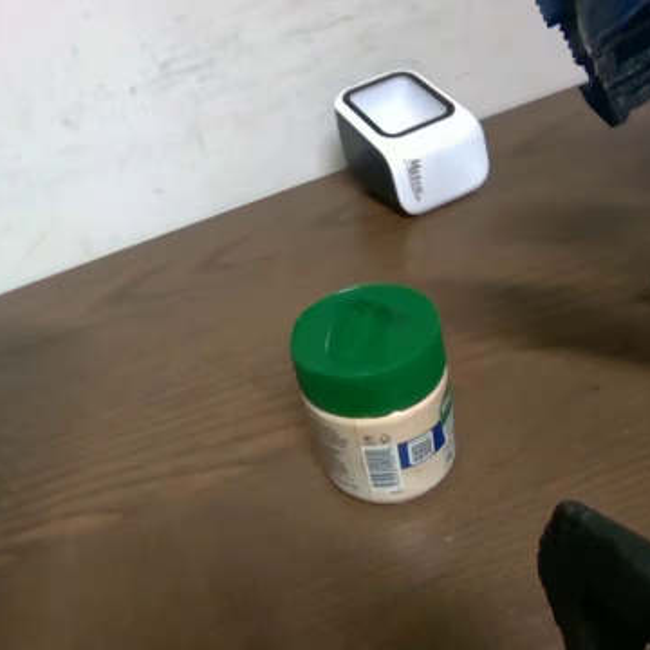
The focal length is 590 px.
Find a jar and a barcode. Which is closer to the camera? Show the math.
Jar: pixel (371, 369), depth ≈ 23.6 cm
Barcode: pixel (383, 470), depth ≈ 26.2 cm
Comparison: 23.6 < 26.2
Answer: jar
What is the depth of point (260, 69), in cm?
55.1
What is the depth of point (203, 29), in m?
0.523
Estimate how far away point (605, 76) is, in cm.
19.3
